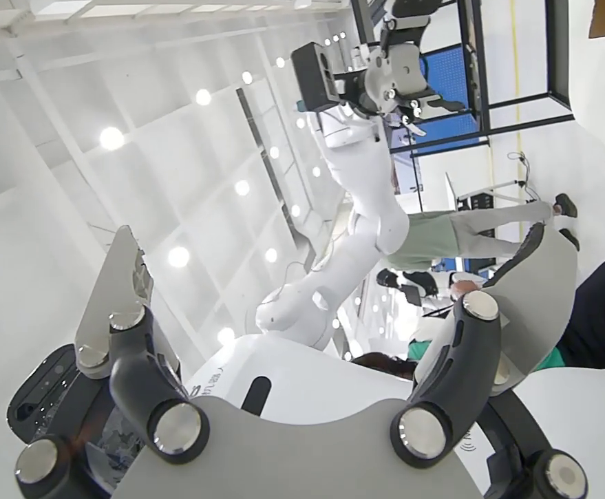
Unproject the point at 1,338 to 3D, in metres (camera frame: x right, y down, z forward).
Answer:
(-2.845, 0.846, 3.144)

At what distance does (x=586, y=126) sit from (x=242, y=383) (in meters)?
0.621

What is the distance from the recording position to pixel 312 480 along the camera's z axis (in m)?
0.059

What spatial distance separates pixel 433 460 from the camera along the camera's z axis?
0.058 meters

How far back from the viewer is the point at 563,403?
12.42 inches

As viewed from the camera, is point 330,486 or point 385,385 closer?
point 330,486

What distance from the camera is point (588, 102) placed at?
17.45 inches

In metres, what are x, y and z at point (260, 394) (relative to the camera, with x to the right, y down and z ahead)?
(-0.056, 0.170, 0.405)

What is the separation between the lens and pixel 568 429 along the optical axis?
11.51 inches

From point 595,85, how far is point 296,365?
1.831ft

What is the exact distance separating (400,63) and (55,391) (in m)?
0.645

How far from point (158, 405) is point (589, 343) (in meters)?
1.300

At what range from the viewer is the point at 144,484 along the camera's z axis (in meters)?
0.057

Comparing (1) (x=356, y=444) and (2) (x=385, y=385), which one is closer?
(1) (x=356, y=444)

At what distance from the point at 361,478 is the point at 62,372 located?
24.28 inches

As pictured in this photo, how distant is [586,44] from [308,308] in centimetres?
60.1

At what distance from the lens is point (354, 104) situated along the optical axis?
0.410 m

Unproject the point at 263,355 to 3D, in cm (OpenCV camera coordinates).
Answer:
(-6.0, 14.1, 45.2)

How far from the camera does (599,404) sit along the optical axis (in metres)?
0.303

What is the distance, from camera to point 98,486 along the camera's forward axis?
6.8 centimetres
